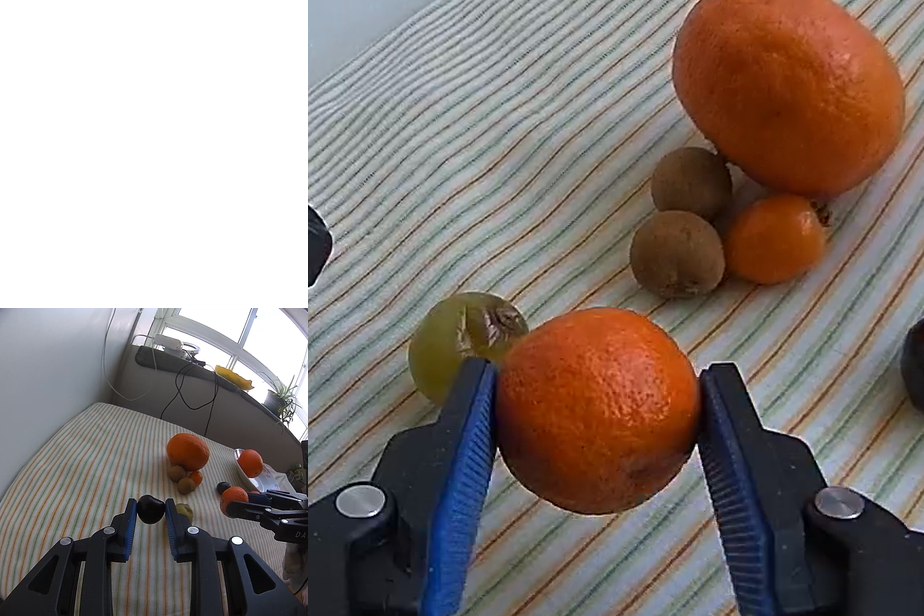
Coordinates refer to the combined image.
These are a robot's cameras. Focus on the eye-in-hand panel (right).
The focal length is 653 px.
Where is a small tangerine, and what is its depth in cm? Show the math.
Position in the image: (774, 240)
Edge pixels: (728, 264), (818, 218)
Apparent span = √((818 − 728)² + (264 − 218)²) = 101 px
Real span ≈ 2.9 cm
Distance from the camera = focal length × real span ÷ apparent span = 653 × 2.9 ÷ 101 = 18.7 cm
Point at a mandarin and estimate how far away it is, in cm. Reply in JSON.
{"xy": [598, 409], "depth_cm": 9.9}
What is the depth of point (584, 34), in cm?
29.0
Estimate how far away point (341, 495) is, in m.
0.075
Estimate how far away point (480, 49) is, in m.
0.308
